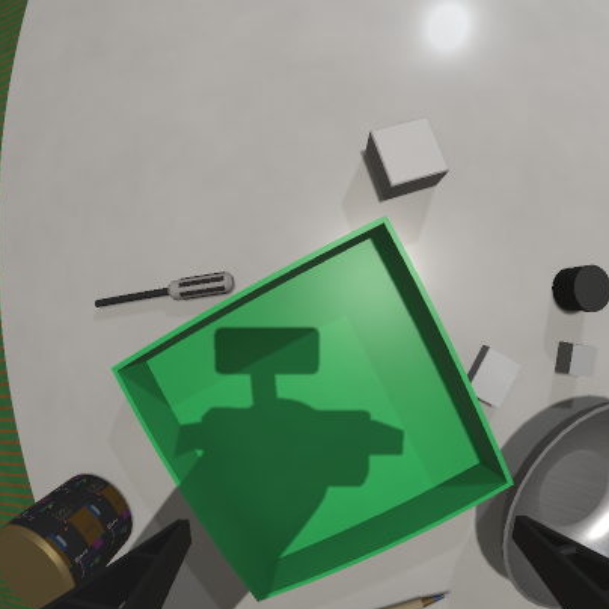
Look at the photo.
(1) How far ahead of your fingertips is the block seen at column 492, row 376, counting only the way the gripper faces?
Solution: 19.7cm
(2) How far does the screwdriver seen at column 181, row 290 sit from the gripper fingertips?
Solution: 24.1cm
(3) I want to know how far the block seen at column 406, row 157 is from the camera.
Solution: 25.9cm
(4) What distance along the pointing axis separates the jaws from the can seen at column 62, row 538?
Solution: 13.1cm
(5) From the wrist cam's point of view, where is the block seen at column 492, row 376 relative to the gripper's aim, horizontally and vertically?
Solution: Right 11.5cm / up 0.7cm
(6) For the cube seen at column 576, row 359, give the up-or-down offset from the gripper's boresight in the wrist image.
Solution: Up 1.9cm
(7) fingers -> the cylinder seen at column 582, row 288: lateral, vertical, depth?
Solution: Right 17.8cm / up 7.2cm / forward 17.6cm
